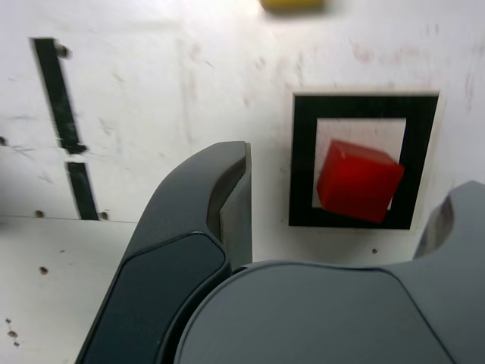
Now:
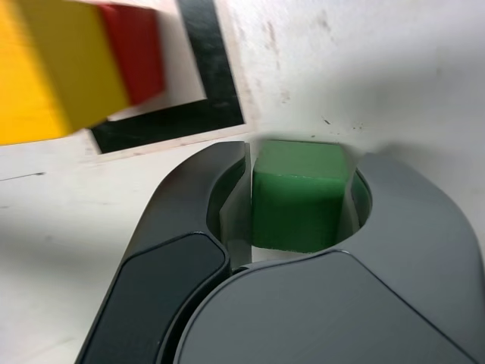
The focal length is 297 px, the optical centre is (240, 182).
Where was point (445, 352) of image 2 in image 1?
on the gripper
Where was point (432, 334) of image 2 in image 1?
on the gripper
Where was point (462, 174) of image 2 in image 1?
out of view
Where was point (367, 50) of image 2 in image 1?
out of view
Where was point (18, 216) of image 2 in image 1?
hidden
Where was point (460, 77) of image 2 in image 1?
out of view
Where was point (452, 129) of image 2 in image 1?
out of view
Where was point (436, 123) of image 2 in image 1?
out of view
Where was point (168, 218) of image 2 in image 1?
on the gripper
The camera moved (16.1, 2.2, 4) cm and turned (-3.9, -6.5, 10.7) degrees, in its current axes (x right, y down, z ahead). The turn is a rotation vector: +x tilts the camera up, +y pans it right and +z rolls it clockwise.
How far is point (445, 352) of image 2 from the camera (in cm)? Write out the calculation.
In image 1: it moves with the camera, so can't triangulate
Estimated depth ~ 4.8 cm
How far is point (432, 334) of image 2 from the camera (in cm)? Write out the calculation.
In image 1: it moves with the camera, so can't triangulate
Estimated depth ~ 5.0 cm
